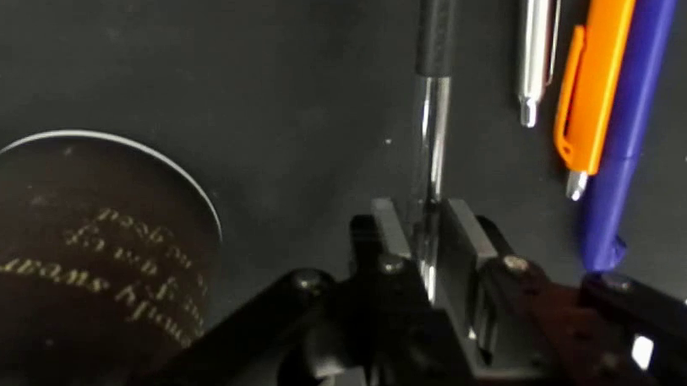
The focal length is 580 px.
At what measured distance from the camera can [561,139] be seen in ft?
0.59

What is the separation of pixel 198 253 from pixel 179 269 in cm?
1.6

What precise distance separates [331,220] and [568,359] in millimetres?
116

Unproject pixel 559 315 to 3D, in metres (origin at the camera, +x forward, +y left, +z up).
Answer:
(0.106, -0.038, -0.022)

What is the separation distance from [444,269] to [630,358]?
6.9cm

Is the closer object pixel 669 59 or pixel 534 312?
pixel 534 312

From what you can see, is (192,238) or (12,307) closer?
(12,307)

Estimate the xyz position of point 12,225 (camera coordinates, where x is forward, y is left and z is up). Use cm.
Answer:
(13.7, 8.1, -0.8)

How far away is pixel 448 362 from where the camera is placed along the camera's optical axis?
91 mm

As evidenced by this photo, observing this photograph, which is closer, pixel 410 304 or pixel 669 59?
pixel 410 304

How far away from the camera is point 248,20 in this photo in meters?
0.16

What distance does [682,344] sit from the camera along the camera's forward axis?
0.355 feet

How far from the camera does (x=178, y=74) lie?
165 millimetres

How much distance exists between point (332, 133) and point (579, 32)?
0.07m

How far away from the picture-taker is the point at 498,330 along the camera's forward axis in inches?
4.64

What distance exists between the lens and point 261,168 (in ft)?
0.61

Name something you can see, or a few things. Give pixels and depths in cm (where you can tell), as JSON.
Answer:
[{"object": "blue pen", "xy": [642, 84], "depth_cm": 16.6}, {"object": "orange pen", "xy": [610, 32], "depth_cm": 15.7}, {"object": "clear pen", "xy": [438, 40]}, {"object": "silver pen", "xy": [537, 14], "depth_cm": 15.4}]

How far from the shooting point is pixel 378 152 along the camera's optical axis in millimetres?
185
